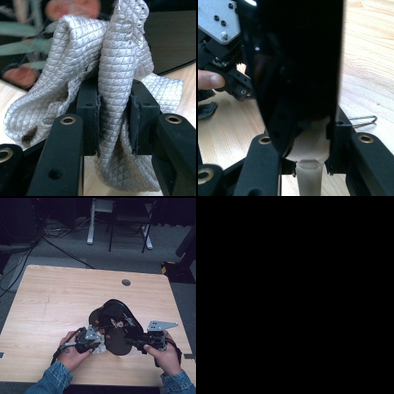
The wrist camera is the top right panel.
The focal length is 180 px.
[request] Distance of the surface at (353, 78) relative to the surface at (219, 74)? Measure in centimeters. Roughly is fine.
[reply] 18 cm
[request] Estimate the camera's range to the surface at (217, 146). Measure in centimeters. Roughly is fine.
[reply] 25 cm
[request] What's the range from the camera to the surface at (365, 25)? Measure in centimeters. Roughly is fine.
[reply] 34 cm
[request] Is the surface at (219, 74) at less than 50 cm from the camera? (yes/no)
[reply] yes
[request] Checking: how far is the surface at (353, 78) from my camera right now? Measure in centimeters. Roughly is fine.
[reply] 26 cm
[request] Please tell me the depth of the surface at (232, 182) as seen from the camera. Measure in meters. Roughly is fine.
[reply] 0.06 m
